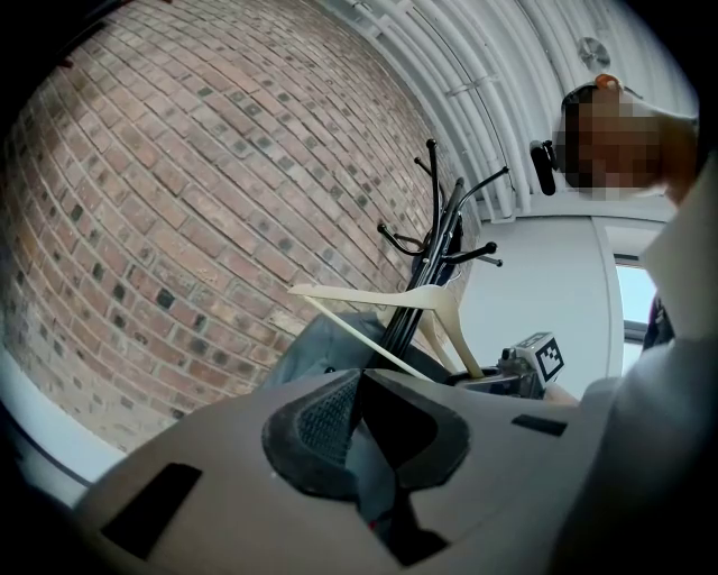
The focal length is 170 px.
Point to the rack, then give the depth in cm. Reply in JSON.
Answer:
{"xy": [433, 242], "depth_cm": 34.5}

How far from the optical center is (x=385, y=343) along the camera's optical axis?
289 millimetres

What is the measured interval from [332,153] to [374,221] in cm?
28.2

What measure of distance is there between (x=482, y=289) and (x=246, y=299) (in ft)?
4.759

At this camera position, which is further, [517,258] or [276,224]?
[517,258]

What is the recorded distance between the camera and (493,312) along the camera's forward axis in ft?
3.318

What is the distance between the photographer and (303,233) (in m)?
0.461

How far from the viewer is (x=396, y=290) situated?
72.2cm

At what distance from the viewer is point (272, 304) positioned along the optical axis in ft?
1.410

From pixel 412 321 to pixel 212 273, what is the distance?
0.465 m

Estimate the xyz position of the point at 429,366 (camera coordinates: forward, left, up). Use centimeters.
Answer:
(31.1, -14.0, -16.1)

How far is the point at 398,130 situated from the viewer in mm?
651

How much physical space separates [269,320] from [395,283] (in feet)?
1.641

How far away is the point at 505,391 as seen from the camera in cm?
18.0

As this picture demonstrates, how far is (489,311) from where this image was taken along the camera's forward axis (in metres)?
1.030

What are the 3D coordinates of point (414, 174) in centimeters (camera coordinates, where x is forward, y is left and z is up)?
(73.4, -27.1, 56.2)

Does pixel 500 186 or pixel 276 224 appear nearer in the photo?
pixel 276 224

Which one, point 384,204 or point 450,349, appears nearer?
point 384,204

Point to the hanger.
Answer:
[394,300]
